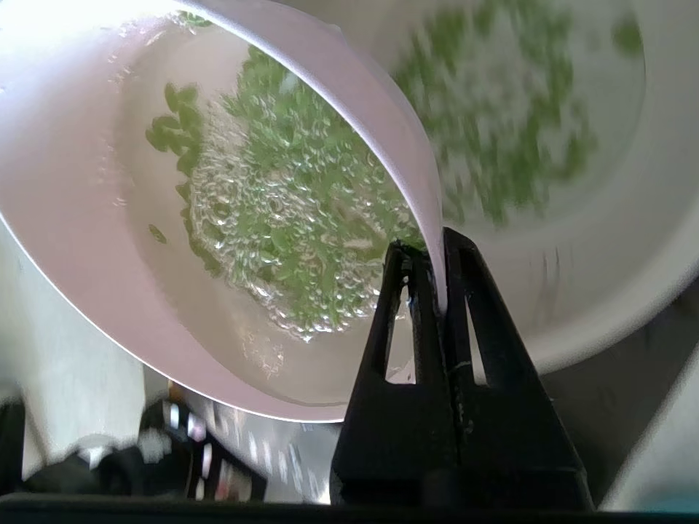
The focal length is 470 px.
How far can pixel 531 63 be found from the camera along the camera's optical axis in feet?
0.854

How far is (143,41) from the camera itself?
0.129 metres

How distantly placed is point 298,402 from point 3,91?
118 millimetres

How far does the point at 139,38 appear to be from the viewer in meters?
0.129

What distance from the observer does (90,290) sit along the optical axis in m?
0.153

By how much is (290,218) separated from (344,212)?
0.020 m

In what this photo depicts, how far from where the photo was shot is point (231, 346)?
168 millimetres

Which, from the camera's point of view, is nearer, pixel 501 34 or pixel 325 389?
pixel 325 389

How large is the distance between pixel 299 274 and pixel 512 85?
18.9 centimetres

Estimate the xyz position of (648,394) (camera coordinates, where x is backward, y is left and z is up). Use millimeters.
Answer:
(-181, -122, -55)

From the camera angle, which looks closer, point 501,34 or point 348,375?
point 348,375

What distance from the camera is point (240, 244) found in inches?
6.61

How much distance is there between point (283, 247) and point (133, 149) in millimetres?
55

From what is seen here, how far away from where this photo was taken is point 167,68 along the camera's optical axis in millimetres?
139

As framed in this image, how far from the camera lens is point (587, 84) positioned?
0.804 feet

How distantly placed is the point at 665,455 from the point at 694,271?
0.259m

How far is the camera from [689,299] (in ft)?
0.538

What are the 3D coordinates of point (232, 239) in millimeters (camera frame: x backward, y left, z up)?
(-168, 40, 8)

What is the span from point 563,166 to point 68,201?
0.241m

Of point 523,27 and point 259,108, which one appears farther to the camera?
point 523,27

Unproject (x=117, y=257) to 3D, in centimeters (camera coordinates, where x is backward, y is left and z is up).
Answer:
(-15.9, 7.5, 0.1)
